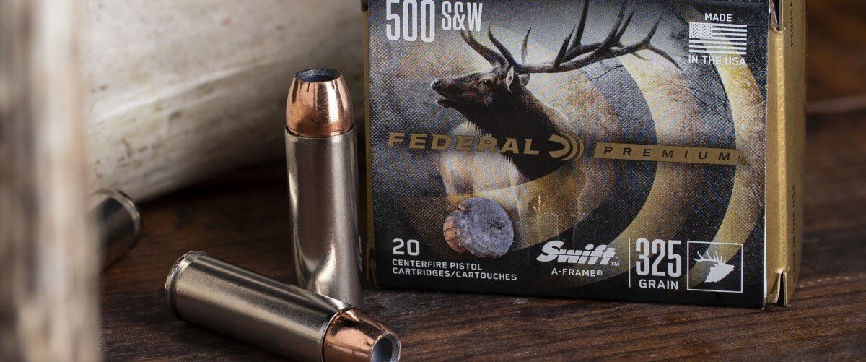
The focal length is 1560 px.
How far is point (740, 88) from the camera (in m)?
0.30
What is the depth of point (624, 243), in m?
0.32
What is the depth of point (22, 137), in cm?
22.0
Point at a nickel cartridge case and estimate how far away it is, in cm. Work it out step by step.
Position in the image: (323, 186)
Opposite edges: (315, 69), (332, 296)
Size in the image = sqrt((332 - 315)^2 + (296 - 69)^2) = 228 px
True size ≈ 4.5 cm
Depth = focal length * true size / size in the image = 1560 * 4.5 / 228 = 30.8 cm
